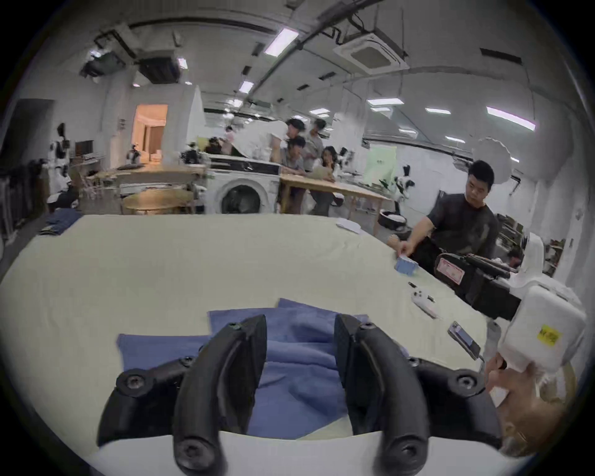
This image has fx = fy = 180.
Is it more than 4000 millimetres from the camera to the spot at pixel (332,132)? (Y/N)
Y.
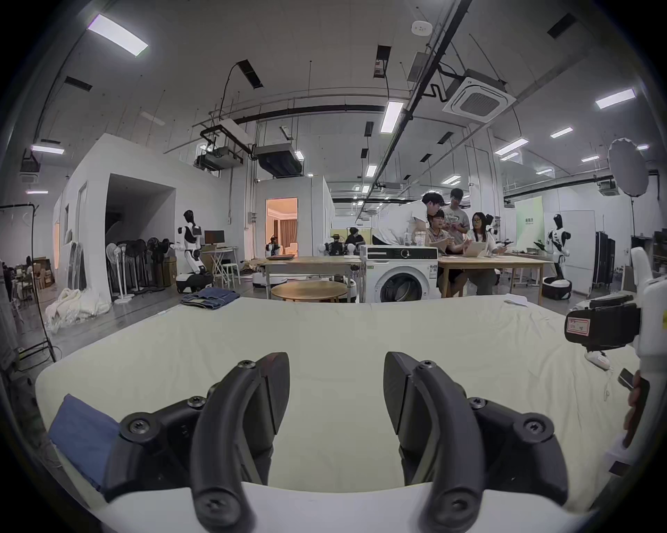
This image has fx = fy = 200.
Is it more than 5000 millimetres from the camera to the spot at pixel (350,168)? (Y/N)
Y.
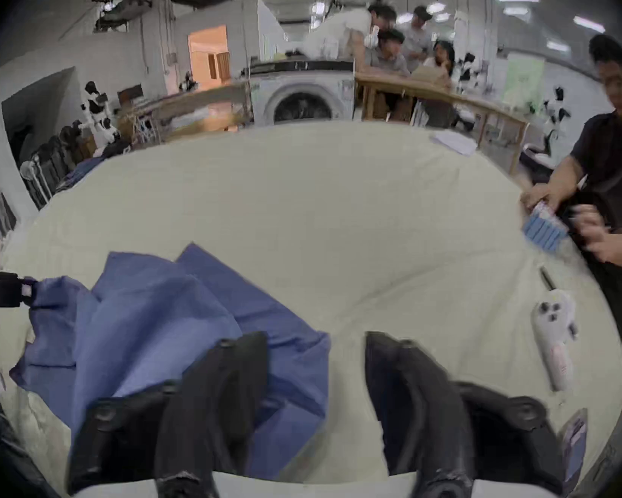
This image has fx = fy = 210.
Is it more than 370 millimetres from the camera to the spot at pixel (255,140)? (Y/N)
Y.
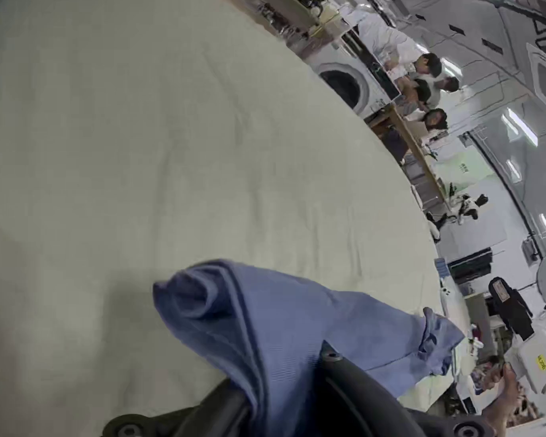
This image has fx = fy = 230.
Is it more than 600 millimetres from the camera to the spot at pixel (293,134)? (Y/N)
N.
